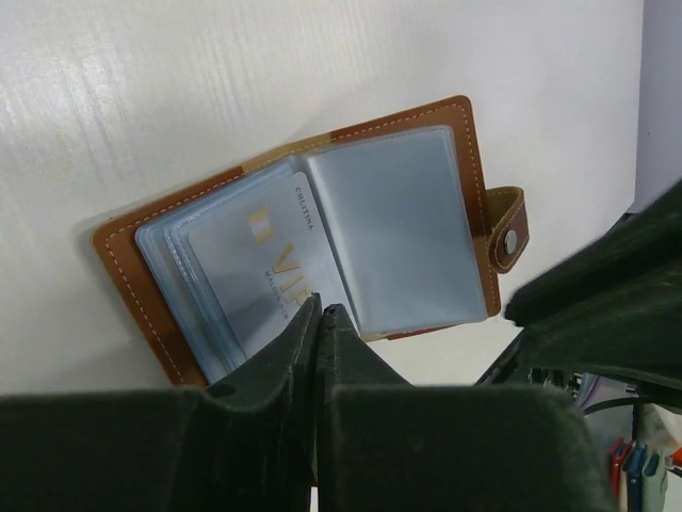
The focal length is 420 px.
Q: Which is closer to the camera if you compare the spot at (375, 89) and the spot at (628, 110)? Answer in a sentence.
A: The nearer to the camera, of the spot at (375, 89) and the spot at (628, 110), is the spot at (375, 89).
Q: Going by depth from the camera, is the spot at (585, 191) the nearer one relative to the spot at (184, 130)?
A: No
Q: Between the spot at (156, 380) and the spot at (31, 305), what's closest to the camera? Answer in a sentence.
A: In the depth comparison of the spot at (156, 380) and the spot at (31, 305), the closer one is the spot at (31, 305).
